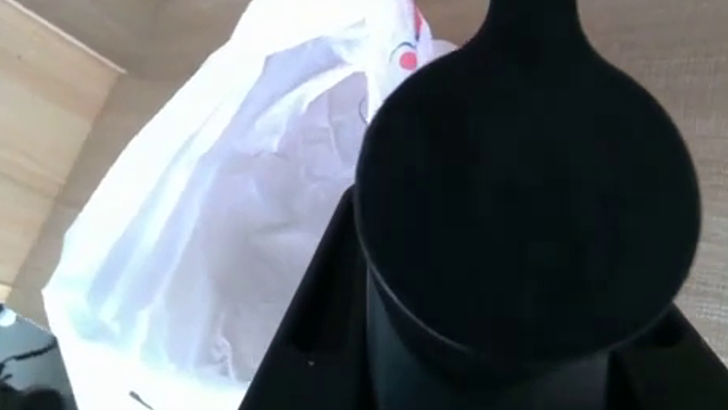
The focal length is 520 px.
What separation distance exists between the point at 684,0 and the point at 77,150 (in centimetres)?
69.3

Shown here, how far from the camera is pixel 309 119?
42.8cm

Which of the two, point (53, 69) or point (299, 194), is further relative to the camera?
point (53, 69)

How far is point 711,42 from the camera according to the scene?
287 mm

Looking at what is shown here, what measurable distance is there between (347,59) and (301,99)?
52mm

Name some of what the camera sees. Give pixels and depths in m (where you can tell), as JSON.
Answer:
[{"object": "dark rounded bulk", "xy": [526, 208]}, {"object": "shopping bag", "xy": [226, 255], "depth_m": 0.423}]

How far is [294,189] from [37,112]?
427 mm

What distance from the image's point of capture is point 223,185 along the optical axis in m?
0.423

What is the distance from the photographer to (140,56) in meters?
0.714

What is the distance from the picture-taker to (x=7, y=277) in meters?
0.663

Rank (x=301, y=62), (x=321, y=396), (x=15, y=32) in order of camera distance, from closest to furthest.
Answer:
(x=321, y=396), (x=301, y=62), (x=15, y=32)

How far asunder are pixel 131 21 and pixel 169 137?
1.386ft

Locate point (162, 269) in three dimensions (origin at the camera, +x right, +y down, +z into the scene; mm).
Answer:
(-150, 49, 406)

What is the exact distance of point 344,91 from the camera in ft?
1.362

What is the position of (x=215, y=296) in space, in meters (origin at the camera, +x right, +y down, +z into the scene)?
(-0.115, 0.072, 0.416)

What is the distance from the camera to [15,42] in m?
0.646

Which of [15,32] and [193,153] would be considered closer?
[193,153]

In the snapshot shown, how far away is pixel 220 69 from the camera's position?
0.388 meters
